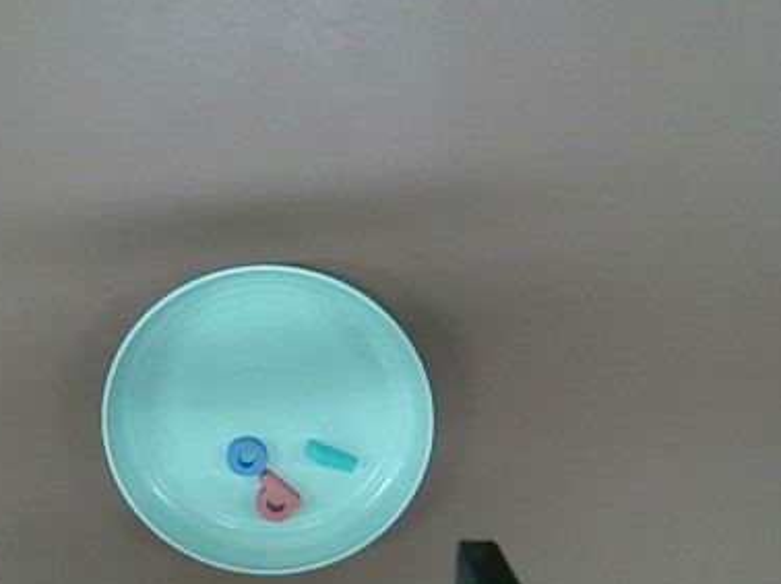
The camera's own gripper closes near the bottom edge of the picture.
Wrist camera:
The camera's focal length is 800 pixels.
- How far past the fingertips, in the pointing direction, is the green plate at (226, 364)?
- 326 millimetres
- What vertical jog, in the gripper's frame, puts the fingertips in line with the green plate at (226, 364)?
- 32 millimetres down
